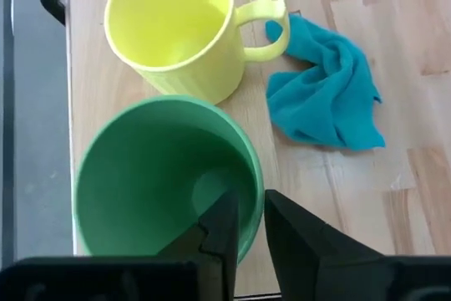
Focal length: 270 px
I need to center on the green cup. Shift left or right? Format: JSON
=> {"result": "left"}
What is the separation between the fingertips and the teal cloth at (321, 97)? Measure in cm. A rough figure will do. Format: JSON
=> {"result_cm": 24}
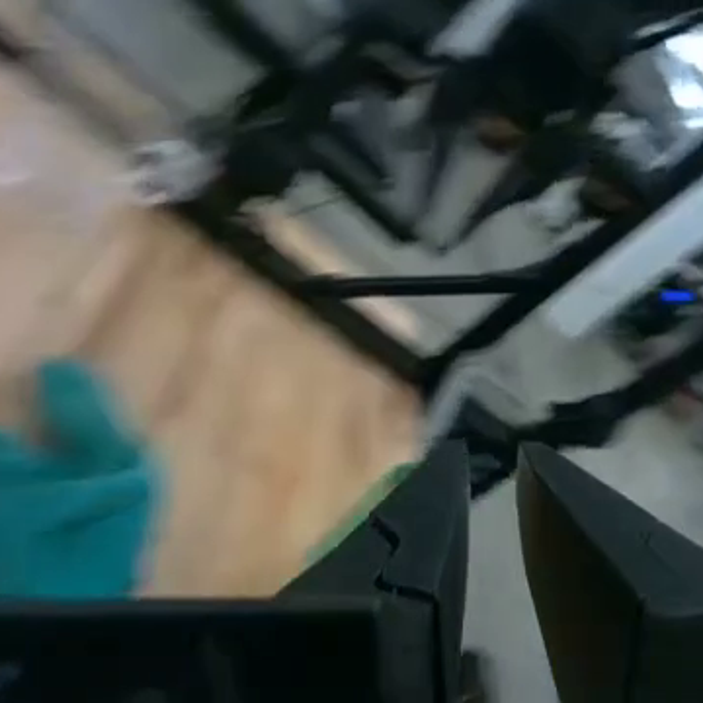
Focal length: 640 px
I need to center on the teal cloth at (30, 516). Shift left or right? Format: JSON
=> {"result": "left"}
